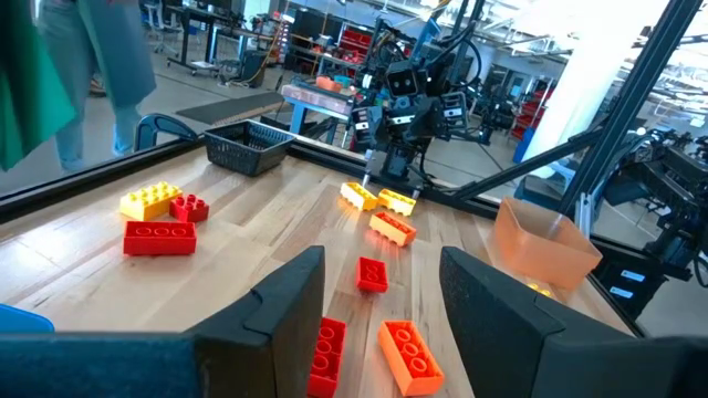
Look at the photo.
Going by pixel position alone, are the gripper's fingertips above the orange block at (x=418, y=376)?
yes
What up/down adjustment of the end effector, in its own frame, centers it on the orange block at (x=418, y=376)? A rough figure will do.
17 cm down
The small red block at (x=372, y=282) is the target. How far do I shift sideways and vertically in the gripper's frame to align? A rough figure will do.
1 cm to the right, 16 cm down
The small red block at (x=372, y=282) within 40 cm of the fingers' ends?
yes
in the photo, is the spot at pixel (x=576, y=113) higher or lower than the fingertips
higher
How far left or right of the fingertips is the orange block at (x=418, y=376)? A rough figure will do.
4 cm to the right
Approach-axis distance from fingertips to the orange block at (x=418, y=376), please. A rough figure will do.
approx. 13 cm
